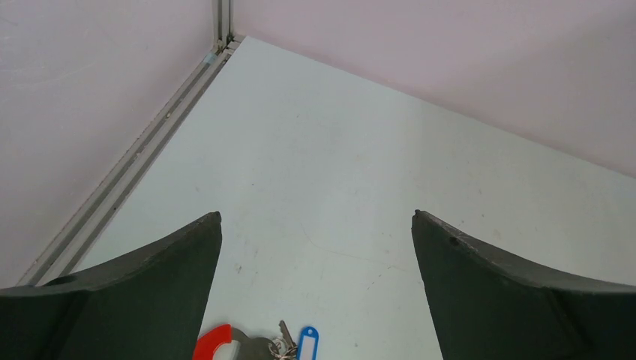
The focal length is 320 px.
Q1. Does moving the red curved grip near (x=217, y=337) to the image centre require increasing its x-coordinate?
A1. yes

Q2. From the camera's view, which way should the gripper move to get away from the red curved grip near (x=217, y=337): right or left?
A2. right

